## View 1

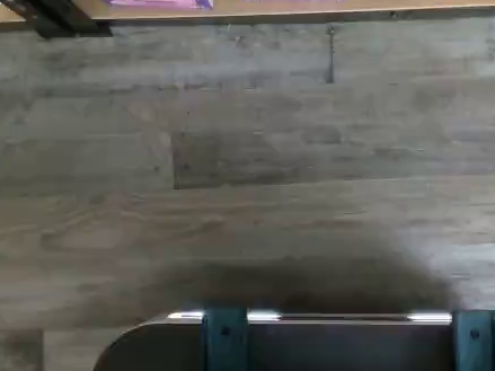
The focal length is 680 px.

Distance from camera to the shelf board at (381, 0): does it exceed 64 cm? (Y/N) Y
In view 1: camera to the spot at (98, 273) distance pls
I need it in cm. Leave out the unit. 100.8
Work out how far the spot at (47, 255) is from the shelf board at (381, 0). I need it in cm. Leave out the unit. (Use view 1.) 59.7
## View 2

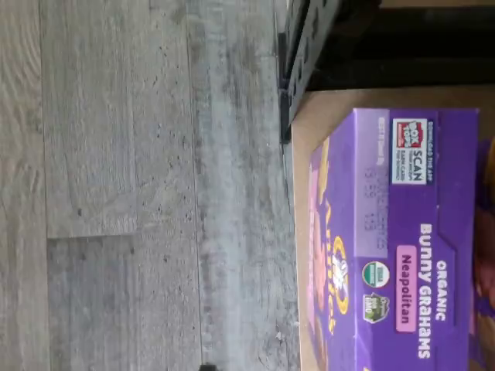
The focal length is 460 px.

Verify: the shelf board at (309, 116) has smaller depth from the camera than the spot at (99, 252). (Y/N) Y
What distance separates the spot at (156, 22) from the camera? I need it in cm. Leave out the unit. 45.6
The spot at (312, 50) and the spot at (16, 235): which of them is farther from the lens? spot at (16, 235)
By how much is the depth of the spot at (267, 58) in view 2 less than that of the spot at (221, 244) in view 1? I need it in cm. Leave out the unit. 53.5
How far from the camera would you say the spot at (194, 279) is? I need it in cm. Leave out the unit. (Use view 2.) 44.4
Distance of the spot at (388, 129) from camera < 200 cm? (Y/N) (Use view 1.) Y
